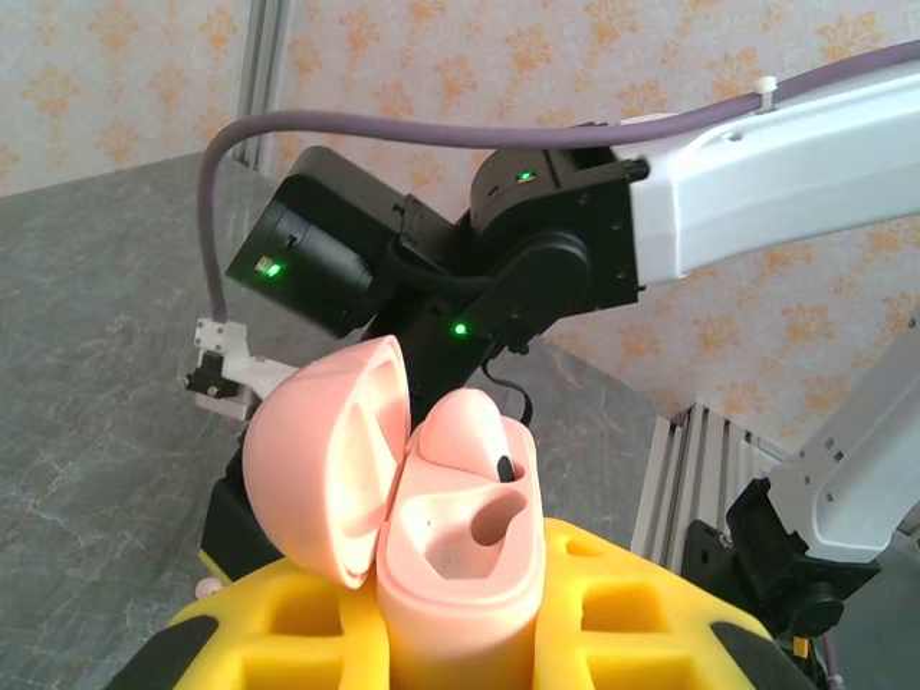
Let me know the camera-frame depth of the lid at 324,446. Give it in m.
Approximately 0.061 m.
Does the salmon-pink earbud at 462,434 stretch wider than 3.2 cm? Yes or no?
No.
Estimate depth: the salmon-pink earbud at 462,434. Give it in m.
0.083 m, roughly.
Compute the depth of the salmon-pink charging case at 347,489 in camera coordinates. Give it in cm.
Roughly 6.9 cm.
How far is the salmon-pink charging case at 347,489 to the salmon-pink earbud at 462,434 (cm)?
My estimate is 2.1 cm.
